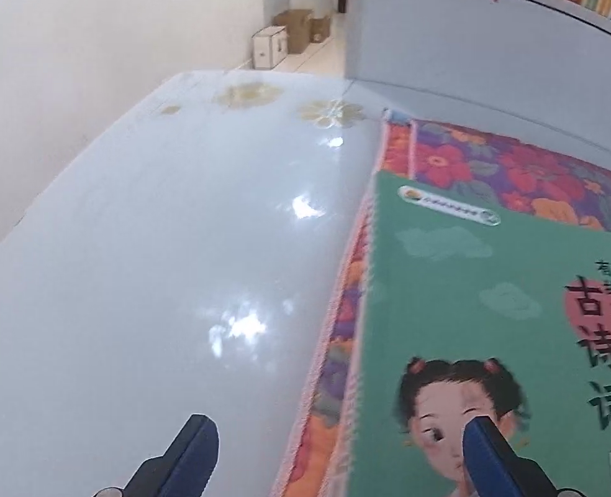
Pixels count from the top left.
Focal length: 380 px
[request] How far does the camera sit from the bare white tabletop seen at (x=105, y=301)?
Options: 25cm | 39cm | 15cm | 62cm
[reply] 25cm
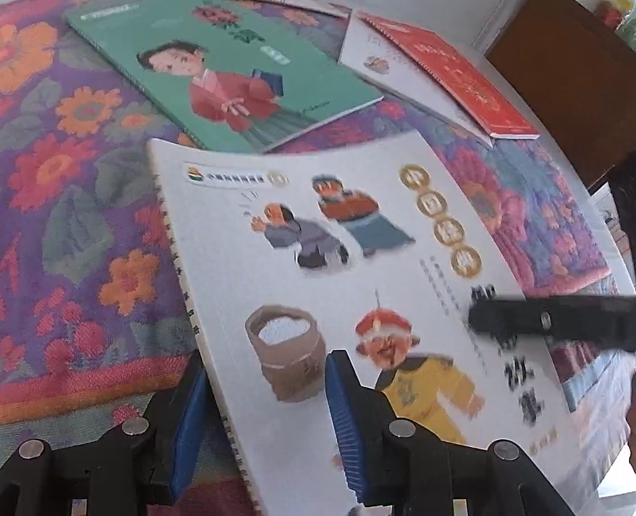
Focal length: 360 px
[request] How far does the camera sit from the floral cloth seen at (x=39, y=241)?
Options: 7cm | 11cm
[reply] 11cm
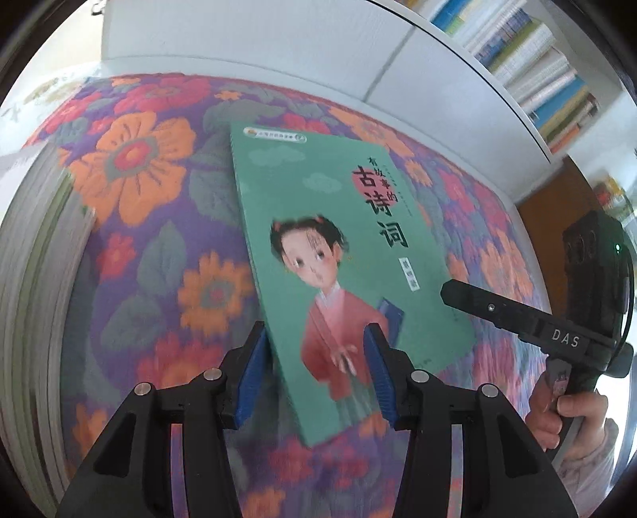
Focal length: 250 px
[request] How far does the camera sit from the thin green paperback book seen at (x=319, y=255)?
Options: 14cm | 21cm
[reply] 14cm
